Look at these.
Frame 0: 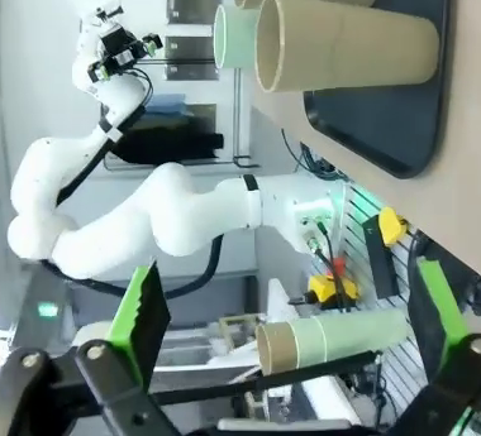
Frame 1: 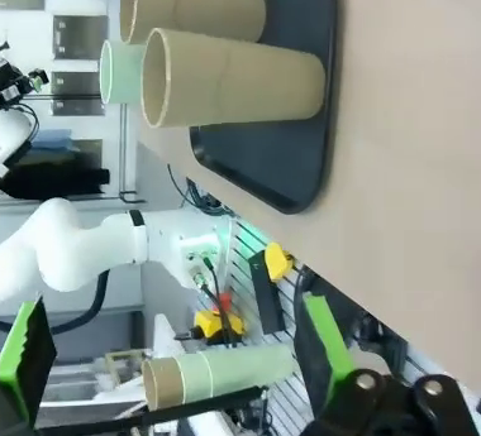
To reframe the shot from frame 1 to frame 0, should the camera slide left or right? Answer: left
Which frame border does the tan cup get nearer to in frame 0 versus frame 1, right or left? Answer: right
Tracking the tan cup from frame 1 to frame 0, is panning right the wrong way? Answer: no
